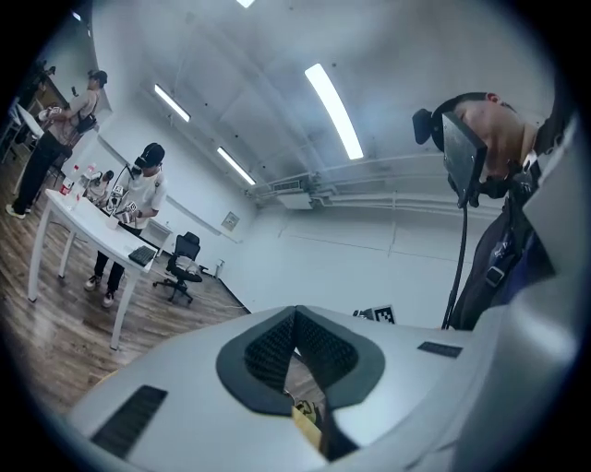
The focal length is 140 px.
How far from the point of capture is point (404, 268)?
201.1 cm

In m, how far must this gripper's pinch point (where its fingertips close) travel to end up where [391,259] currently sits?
2.738

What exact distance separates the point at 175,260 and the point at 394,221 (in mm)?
4276

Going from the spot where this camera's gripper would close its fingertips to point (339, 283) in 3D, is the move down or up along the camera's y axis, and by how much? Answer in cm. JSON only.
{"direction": "down", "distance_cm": 89.1}

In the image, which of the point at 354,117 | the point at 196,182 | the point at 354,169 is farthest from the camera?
the point at 196,182

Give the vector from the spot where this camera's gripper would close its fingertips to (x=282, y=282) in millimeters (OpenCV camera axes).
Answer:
(-374, 1117, 3164)

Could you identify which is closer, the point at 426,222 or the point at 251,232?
the point at 426,222

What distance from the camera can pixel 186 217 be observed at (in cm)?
398.1

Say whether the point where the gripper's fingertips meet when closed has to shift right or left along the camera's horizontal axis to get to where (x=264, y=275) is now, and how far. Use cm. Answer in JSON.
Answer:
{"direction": "left", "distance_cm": 90.4}

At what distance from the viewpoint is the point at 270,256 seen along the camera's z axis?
3.970m

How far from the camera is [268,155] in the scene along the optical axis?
3548mm

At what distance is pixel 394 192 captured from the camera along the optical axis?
1.979m

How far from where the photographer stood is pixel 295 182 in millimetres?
3265

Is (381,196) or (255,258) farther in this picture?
(255,258)

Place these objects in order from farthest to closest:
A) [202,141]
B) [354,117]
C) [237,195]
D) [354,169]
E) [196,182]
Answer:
[237,195], [196,182], [202,141], [354,169], [354,117]

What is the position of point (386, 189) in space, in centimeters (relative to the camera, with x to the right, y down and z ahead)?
(210.6, -107.1, 288.6)

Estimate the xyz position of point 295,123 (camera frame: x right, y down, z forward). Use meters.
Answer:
(-0.024, -2.187, 2.326)

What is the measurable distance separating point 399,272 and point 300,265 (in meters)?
2.065

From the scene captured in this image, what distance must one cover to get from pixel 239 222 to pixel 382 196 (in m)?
4.976

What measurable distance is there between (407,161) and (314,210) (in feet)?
8.559

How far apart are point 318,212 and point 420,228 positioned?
2.507 meters

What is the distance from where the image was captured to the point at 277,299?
10.129 ft

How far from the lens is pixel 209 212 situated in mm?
4499

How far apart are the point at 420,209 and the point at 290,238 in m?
3.100

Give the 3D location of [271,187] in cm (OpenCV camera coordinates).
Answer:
(-86.1, -155.5, 442.0)

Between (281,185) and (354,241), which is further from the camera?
(281,185)

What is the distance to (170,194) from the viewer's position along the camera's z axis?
3468 mm
